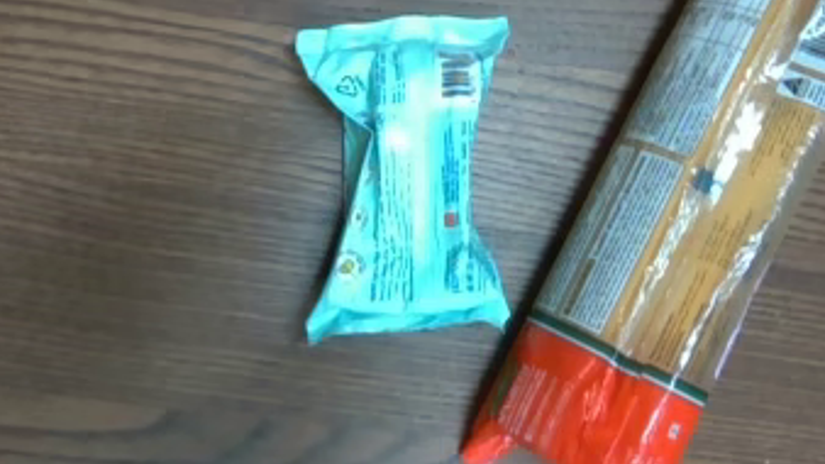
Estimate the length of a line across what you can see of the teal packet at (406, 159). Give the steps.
Actual size ~ 12.3 cm
Endpoints: (402, 18), (412, 328)
Size in pixels = sqrt((412 - 402)**2 + (328 - 18)**2) = 310 px
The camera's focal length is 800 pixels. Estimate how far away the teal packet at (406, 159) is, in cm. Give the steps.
Distance = focal length * actual size / size in pixels = 800 * 12.3 / 310 = 31.7 cm
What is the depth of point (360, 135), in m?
0.313
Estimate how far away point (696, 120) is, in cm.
30.9
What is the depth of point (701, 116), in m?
0.308
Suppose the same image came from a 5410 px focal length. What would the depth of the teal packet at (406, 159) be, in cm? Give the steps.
Distance = focal length * actual size / size in pixels = 5410 * 12.3 / 310 = 214.7 cm
